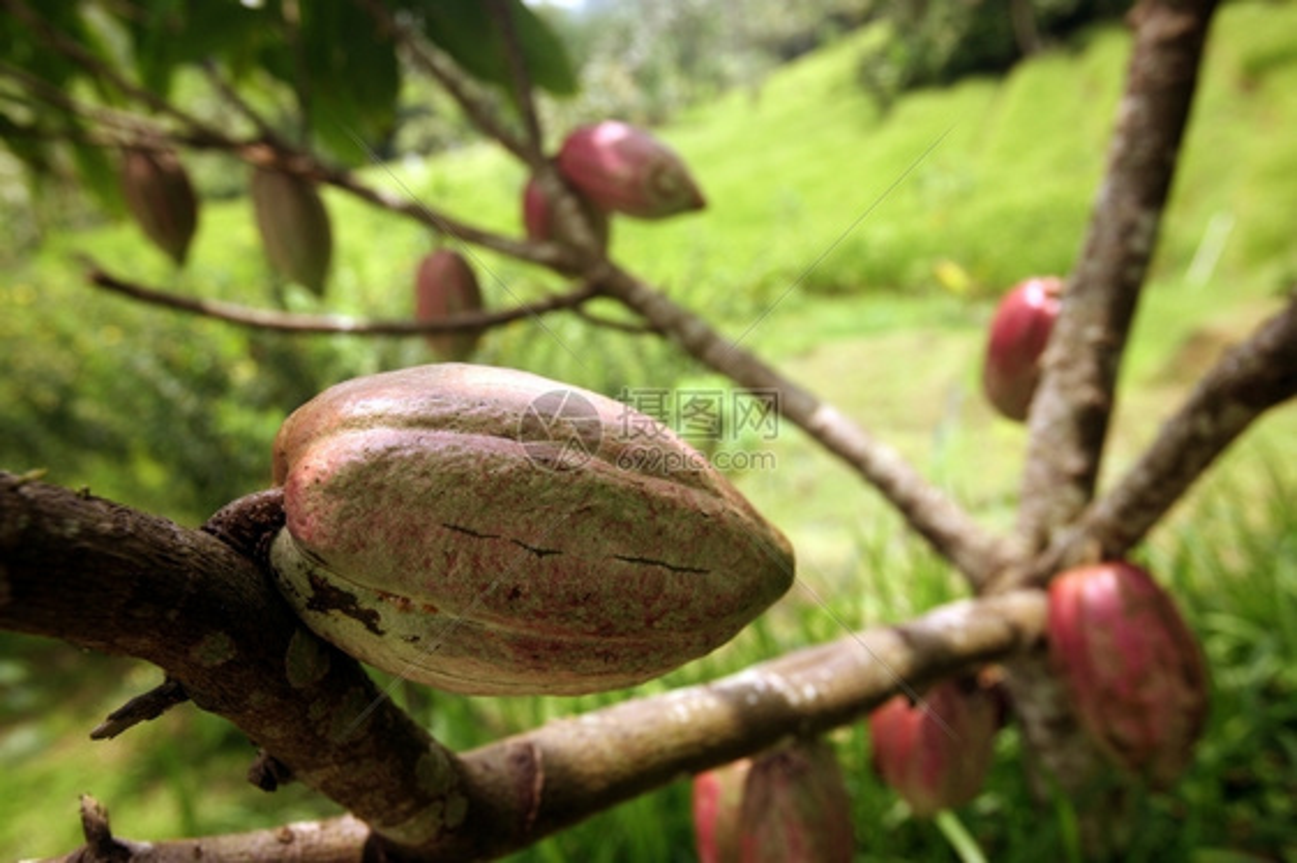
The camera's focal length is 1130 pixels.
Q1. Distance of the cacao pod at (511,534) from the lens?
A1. 37 cm.

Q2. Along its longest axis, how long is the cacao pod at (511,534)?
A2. 17 cm.

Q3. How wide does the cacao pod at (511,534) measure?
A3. 11 cm.

